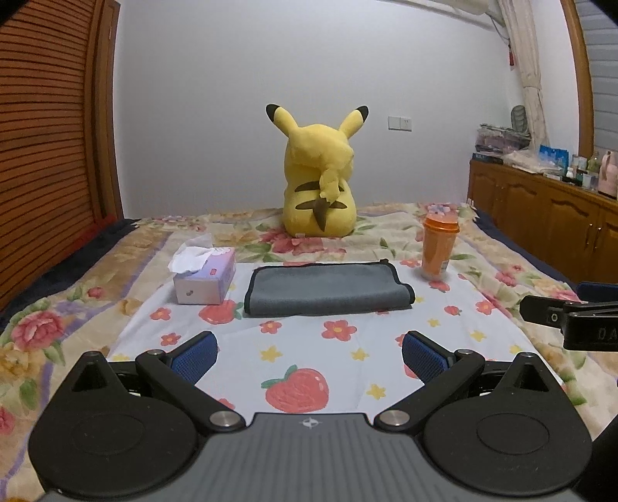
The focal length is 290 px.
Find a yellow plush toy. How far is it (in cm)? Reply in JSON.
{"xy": [318, 202], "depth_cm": 81.3}
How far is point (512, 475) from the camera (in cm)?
3.3
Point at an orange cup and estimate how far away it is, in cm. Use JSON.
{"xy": [440, 227], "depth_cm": 54.3}
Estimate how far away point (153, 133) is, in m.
1.559
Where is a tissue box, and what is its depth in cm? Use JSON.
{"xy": [204, 286], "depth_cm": 49.0}
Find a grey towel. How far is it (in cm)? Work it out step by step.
Location: (314, 288)
Endpoints: (246, 293), (408, 284)
Apparent span = √((408 - 246)² + (293 - 284)²) = 162 px
True span ≈ 29.8 cm
Depth = focal length · true span / apparent span = 290 · 29.8 / 162 = 53.3 cm
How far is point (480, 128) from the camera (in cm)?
162.9
